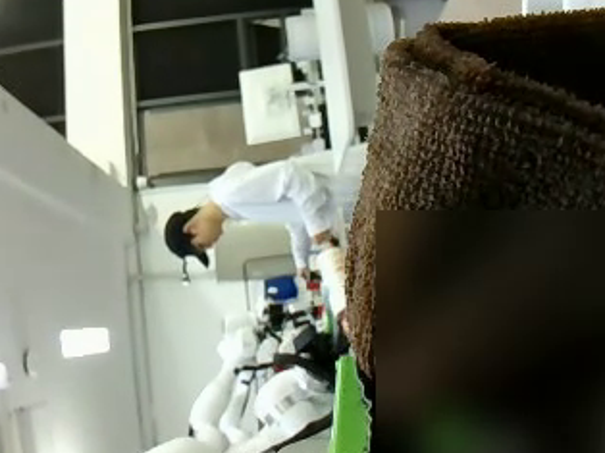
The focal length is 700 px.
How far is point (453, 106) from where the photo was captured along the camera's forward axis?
97mm

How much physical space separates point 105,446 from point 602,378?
4702 millimetres

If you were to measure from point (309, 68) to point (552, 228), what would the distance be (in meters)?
5.500

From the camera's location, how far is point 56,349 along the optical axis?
12.571 feet

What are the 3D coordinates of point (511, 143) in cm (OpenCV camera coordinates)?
(2.9, -1.1, 9.4)

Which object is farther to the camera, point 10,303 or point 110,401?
point 110,401

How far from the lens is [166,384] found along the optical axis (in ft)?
17.953

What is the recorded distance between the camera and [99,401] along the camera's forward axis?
4420 millimetres

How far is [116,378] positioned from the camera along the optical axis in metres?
4.906

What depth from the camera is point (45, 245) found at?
12.843 ft

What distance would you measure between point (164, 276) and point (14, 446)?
2.644 m

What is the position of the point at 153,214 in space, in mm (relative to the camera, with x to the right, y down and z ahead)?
(-1255, -92, 5835)

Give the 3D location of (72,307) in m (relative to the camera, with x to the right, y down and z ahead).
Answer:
(-1.437, 0.518, 4.237)

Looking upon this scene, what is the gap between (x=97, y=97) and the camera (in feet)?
18.698

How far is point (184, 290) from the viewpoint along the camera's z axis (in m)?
5.639

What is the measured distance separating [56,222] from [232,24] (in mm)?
2744

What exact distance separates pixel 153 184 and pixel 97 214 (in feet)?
3.168

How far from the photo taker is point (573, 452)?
0.260 ft
